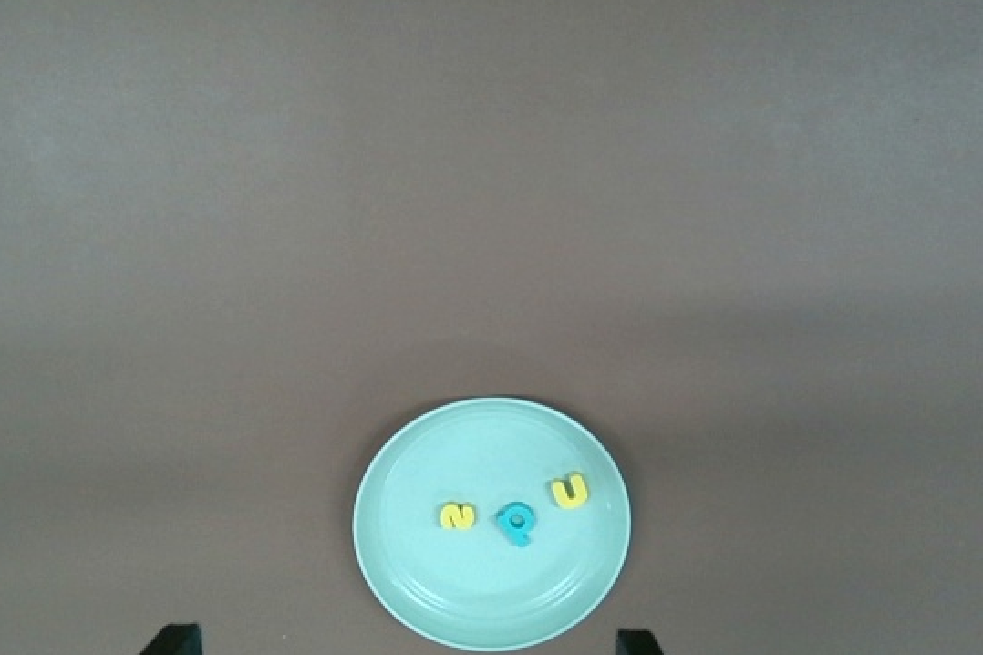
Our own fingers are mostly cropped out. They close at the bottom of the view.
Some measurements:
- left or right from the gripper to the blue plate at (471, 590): Right.
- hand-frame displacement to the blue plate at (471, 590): 2.1 cm to the right; 13.7 cm down; 36.1 cm forward.
